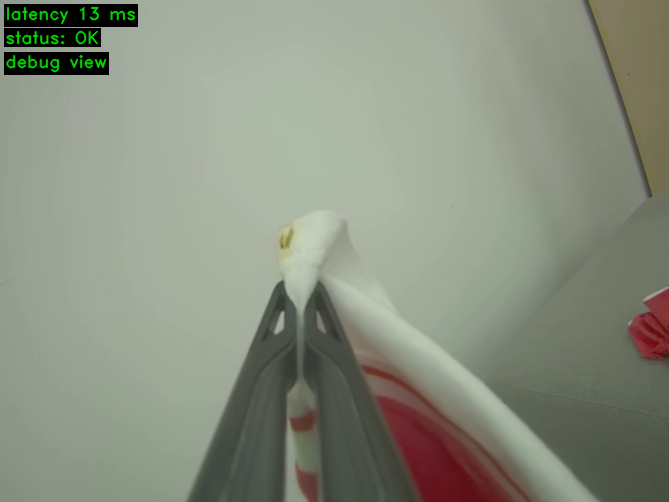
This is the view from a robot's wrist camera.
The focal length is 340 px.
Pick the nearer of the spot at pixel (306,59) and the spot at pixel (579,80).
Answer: the spot at pixel (306,59)
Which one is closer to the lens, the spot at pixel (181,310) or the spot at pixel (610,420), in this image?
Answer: the spot at pixel (610,420)
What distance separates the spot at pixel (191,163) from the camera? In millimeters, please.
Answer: 596 millimeters
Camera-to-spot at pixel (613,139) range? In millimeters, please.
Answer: 1529 millimeters
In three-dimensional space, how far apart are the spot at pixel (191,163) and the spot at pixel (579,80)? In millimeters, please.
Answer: 1592 millimeters
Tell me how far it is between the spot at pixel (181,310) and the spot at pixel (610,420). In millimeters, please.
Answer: 648 millimeters
